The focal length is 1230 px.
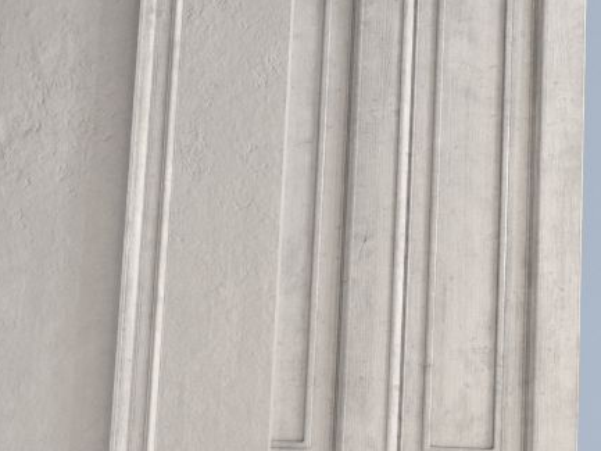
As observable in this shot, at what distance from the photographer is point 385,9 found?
3.40 m

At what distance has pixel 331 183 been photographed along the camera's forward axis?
10.9 feet

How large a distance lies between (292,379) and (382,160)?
63 centimetres

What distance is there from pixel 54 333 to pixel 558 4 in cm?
161

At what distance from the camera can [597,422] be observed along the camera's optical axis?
140 ft

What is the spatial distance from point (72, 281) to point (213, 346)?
0.43 meters

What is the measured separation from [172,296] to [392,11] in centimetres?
97

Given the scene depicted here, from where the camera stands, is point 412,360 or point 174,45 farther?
point 174,45

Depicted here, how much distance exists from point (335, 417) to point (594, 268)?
4081cm

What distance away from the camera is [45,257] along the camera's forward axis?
338 centimetres

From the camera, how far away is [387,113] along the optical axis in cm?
333

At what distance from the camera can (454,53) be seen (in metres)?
3.36

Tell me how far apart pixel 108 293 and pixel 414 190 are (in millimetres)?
865

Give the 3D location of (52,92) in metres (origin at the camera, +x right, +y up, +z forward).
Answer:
(-0.69, 0.37, 3.49)

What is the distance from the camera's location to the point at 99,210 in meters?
3.39

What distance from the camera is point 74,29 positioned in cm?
352

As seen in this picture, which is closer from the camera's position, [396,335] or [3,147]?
[396,335]

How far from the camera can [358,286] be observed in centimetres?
323

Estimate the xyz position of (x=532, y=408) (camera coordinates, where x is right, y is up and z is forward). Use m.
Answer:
(0.59, -0.46, 3.09)

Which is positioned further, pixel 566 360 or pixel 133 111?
pixel 133 111

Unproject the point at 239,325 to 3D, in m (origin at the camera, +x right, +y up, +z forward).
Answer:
(-0.16, -0.26, 3.25)
